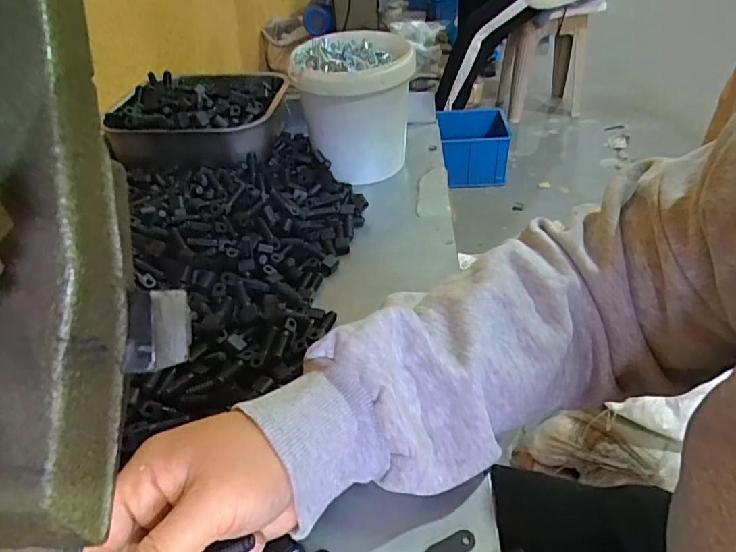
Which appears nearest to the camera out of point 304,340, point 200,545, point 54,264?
point 54,264

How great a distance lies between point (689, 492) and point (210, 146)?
46.0 cm

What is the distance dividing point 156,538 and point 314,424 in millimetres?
79

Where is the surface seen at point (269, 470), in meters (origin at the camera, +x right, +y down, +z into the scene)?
(-0.043, 0.086, 0.222)

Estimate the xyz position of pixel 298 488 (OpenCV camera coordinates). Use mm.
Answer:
(-32, 96, 229)

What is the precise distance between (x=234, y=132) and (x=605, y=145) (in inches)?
84.87

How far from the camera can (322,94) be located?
1.539 ft

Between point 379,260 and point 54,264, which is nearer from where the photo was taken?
point 54,264

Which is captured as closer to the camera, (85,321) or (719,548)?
(85,321)

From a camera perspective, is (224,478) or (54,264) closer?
(54,264)

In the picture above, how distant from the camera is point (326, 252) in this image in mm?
442

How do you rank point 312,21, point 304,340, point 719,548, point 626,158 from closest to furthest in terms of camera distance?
1. point 719,548
2. point 304,340
3. point 626,158
4. point 312,21

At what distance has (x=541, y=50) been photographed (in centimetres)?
245.3

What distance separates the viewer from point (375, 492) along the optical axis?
28.2cm

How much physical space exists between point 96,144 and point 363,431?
183 mm

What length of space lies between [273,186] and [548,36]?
2.333m

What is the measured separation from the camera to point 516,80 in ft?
7.939

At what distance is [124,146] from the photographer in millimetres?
493

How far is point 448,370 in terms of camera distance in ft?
0.852

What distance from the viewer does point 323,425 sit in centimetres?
24.2

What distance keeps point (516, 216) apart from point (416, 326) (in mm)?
1737

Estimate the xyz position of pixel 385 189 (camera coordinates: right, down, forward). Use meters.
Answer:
(0.018, -0.091, 0.530)

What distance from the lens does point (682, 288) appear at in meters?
0.257
